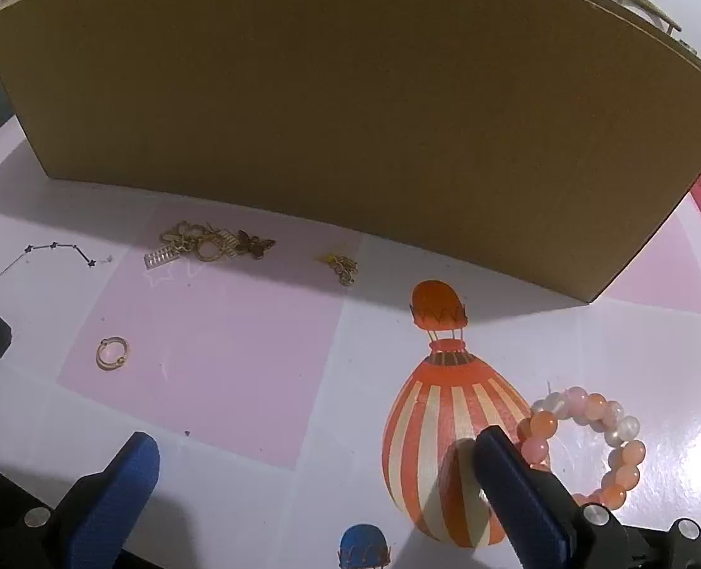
pixel x=158, y=56 z-depth (cm) ... 10.4
pixel x=528, y=376 distance from pixel x=233, y=204 (cm) ... 13.9
pixel x=528, y=376 camera distance (cm) ... 12.8
pixel x=355, y=323 distance from pixel x=401, y=276 (cm) ... 2.8
pixel x=233, y=204 or pixel x=585, y=271 farther away ... pixel x=233, y=204
pixel x=368, y=396 range from camera (cm) ... 12.0
pixel x=355, y=323 depth (cm) ... 13.5
